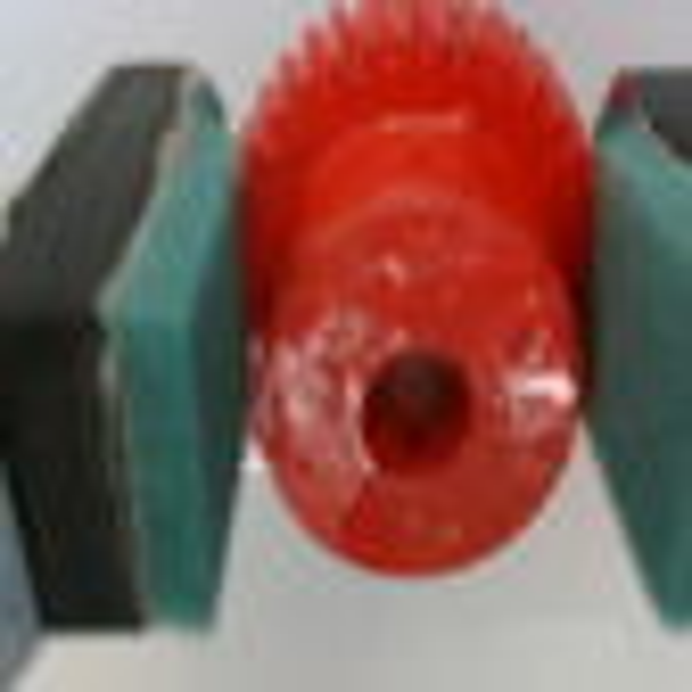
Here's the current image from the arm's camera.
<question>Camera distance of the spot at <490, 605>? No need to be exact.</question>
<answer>41 cm</answer>
